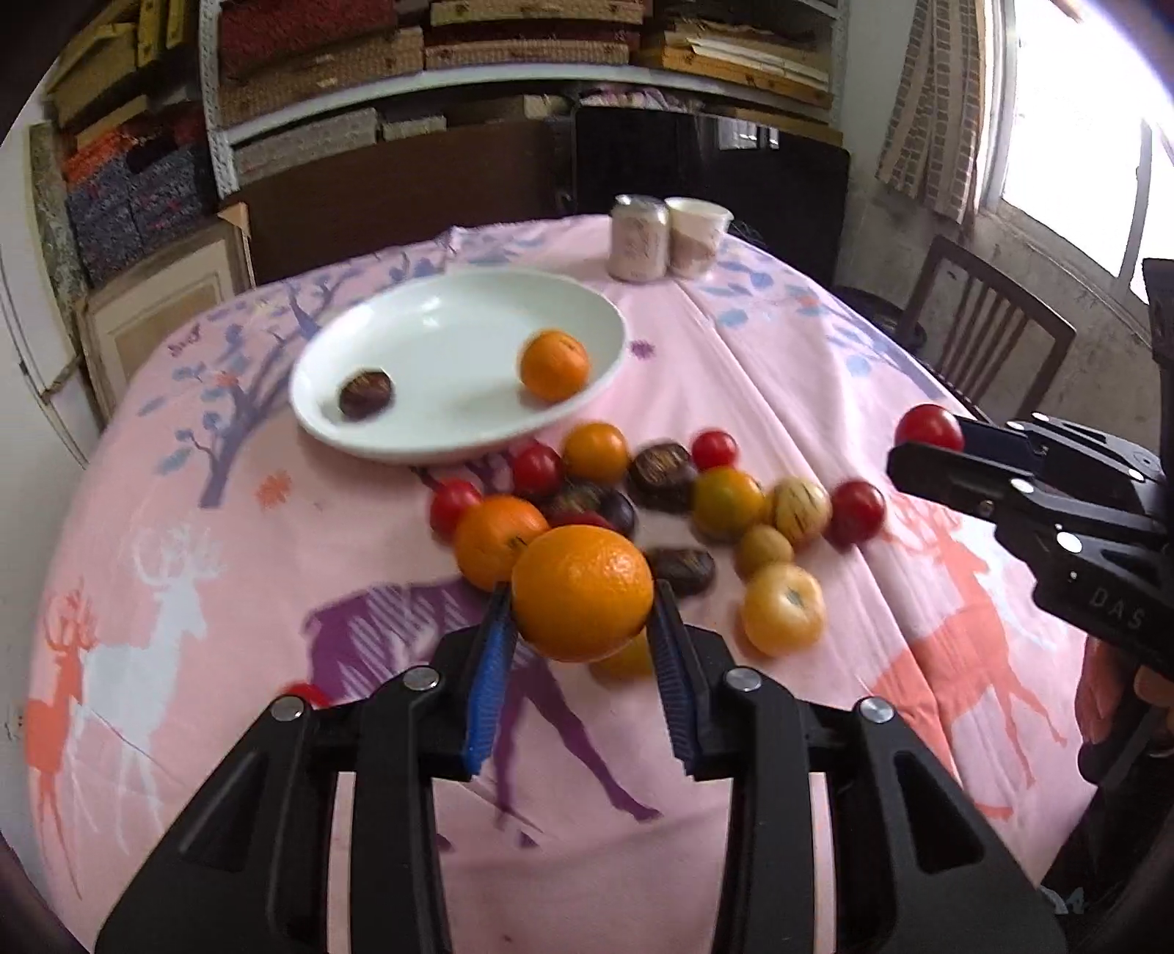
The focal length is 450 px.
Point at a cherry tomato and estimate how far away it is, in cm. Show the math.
Location: (454, 498)
Edge pixels: (431, 527), (470, 482)
Size in pixels = sqrt((470 - 431)^2 + (527 - 482)^2) = 60 px
Physical size: about 3.1 cm
Depth = focal length * physical size / size in pixels = 450 * 3.1 / 60 = 23.2 cm
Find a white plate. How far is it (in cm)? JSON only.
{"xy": [446, 339], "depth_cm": 36.0}
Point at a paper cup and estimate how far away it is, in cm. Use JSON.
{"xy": [698, 223], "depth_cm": 40.9}
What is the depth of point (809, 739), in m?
0.06
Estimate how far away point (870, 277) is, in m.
1.26
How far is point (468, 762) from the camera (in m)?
0.06
